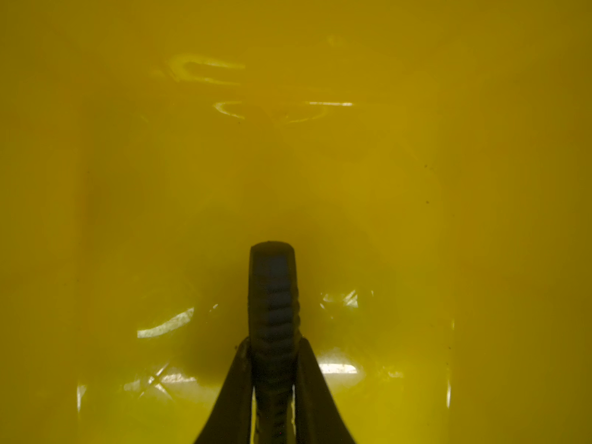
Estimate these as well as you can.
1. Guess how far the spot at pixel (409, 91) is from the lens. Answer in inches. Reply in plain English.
From where the picture was taken, the spot at pixel (409, 91) is about 3.5 inches away.
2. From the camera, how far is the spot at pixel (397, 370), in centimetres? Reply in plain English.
The distance between the lens and the spot at pixel (397, 370) is 12.1 centimetres.
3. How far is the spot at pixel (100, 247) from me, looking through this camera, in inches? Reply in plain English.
The spot at pixel (100, 247) sits 3.6 inches from the camera.
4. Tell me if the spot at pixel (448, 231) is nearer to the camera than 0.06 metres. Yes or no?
no
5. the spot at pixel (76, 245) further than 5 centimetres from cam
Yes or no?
yes
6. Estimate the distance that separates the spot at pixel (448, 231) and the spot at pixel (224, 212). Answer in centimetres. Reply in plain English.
distance from the spot at pixel (448, 231) to the spot at pixel (224, 212) is roughly 9.4 centimetres
